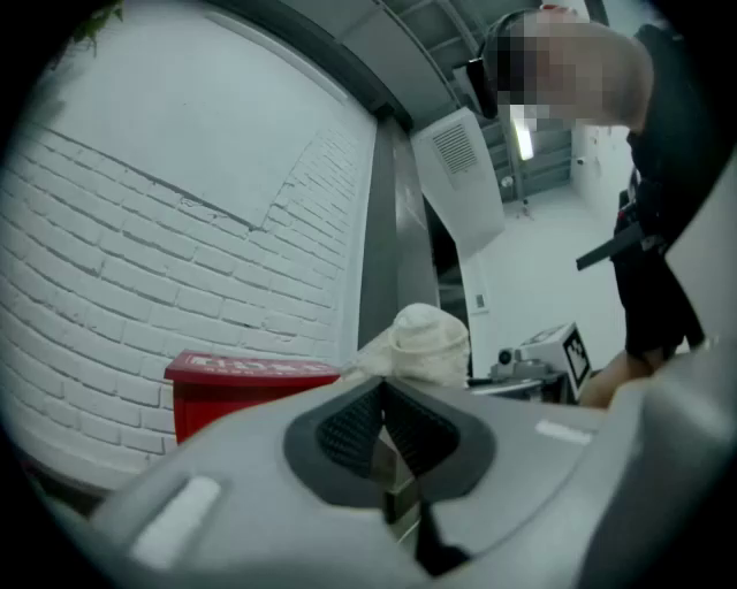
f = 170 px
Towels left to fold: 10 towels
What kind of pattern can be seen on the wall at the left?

The wall has a pattern of white-painted bricks laid in rows.

how much behind the box near column 248, row 387 is the spot at pixel column 501, row 276

I'd say 2.18 metres.

Identify whichever of the spot at pixel column 486, row 199 and the spot at pixel column 393, row 257 lies farther from the camera.

the spot at pixel column 486, row 199

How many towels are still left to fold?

10 towels

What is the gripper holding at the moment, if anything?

Nothing that I can see.

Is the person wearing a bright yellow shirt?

No, the person's top is dark.

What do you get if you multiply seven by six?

Forty-two

